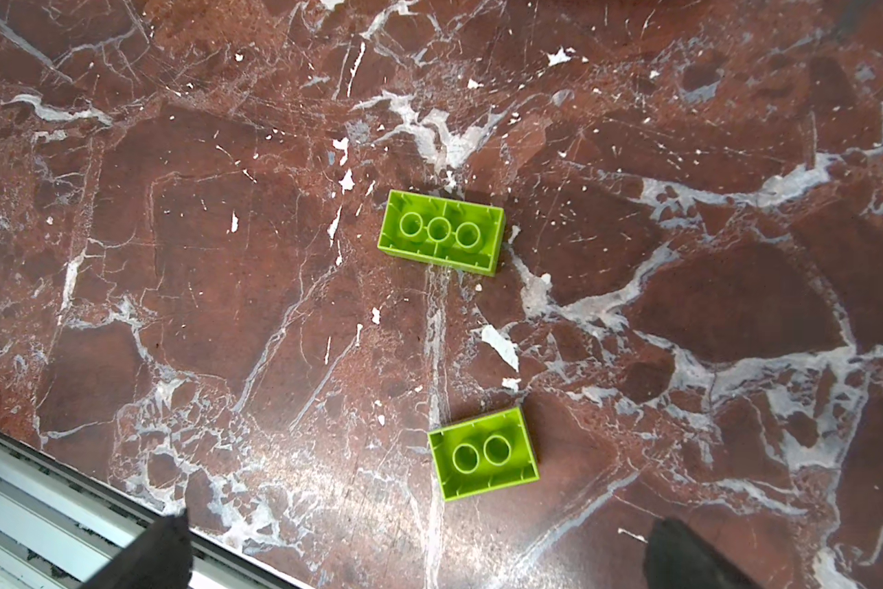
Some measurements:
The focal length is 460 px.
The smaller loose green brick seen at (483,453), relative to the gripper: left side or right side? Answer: Right.
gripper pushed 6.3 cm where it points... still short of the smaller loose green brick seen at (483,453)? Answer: Yep.
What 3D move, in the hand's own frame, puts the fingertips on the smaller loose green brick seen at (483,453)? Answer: Right: 3.9 cm, then down: 9.4 cm, then forward: 10.9 cm.
